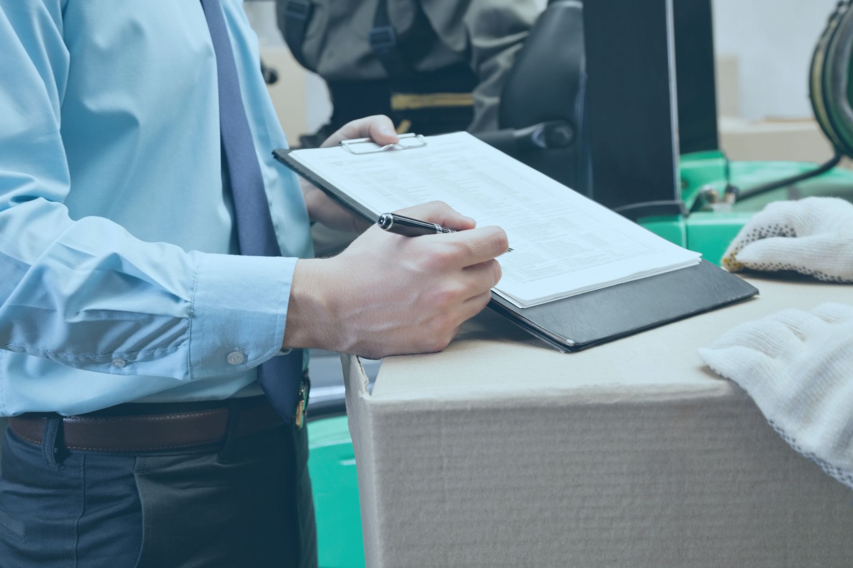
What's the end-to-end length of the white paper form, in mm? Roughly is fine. 350 millimetres.
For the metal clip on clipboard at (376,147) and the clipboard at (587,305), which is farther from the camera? The metal clip on clipboard.
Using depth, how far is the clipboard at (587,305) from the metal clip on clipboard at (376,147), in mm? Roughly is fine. 283 millimetres.
